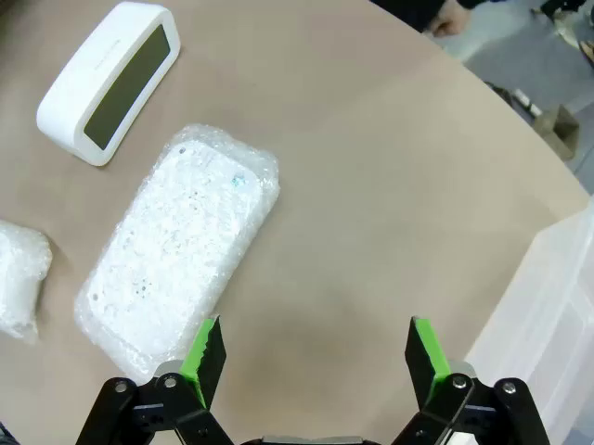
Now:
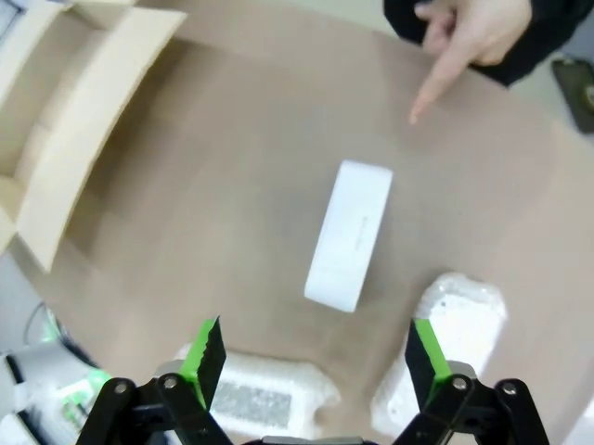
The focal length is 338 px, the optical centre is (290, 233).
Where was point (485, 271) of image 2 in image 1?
[256, 152]
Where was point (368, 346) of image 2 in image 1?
[102, 225]
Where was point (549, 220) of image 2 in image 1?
[359, 112]
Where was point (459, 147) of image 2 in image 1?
[263, 33]
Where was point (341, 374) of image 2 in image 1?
[69, 258]
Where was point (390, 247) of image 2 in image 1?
[153, 116]
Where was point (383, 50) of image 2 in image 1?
out of view
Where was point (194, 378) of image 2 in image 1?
on the gripper
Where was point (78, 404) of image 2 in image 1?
out of view
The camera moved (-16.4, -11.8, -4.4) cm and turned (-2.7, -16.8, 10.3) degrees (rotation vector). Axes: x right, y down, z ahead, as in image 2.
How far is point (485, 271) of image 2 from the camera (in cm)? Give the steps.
Same point in image 1: (256, 152)
Lens distortion: too large to triangulate
Depth: about 30.9 cm
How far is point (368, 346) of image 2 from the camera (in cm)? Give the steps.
Same point in image 1: (102, 225)
Lens distortion: too large to triangulate
Depth: about 34.2 cm
